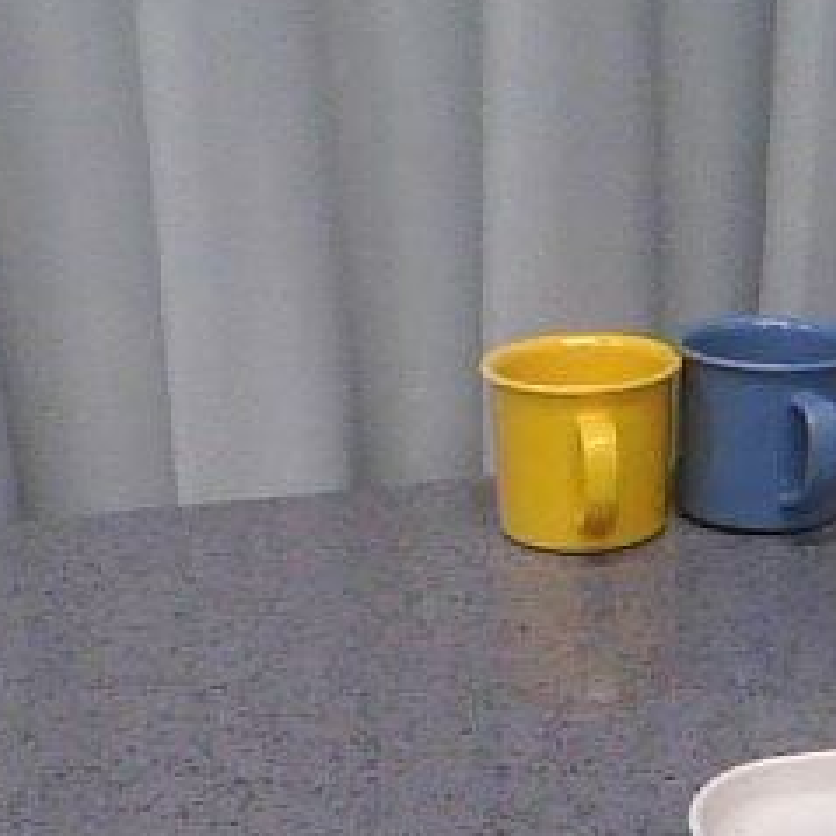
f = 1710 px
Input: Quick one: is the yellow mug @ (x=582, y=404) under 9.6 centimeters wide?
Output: yes
